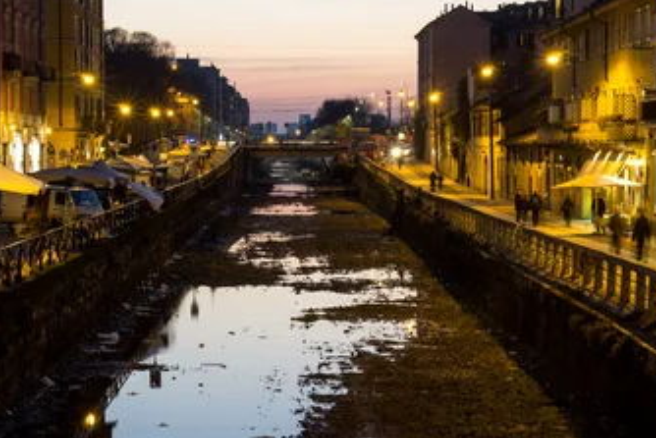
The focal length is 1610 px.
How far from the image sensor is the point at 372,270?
2384 inches

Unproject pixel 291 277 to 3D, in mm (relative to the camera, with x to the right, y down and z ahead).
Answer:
(-1280, 2076, 56769)

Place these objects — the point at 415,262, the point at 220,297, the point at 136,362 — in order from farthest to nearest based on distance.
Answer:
the point at 415,262 → the point at 220,297 → the point at 136,362

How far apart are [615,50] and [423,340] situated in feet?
100.0

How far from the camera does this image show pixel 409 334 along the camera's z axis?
1534 inches

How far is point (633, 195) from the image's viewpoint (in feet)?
198

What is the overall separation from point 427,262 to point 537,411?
36.1 metres

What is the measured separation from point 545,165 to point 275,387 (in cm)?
5043

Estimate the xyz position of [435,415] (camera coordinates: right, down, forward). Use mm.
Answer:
(1773, 3254, 26702)

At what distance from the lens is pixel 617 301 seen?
2890 cm

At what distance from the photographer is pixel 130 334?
4024 cm

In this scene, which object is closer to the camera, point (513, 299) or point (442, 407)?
point (442, 407)

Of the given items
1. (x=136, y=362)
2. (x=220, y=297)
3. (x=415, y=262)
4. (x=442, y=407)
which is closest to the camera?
(x=442, y=407)

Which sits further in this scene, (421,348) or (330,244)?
(330,244)

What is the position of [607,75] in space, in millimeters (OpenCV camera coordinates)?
(11491, -5884, 66610)

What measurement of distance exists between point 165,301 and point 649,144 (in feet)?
62.4

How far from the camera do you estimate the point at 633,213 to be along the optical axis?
58930mm

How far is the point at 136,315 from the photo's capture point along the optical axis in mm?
44862

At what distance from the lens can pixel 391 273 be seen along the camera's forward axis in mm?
58717

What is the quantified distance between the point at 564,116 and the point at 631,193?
384 inches

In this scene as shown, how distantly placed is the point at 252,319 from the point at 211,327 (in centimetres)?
178

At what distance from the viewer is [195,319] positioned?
44.1 m

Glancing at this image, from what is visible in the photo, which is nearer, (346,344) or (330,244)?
(346,344)
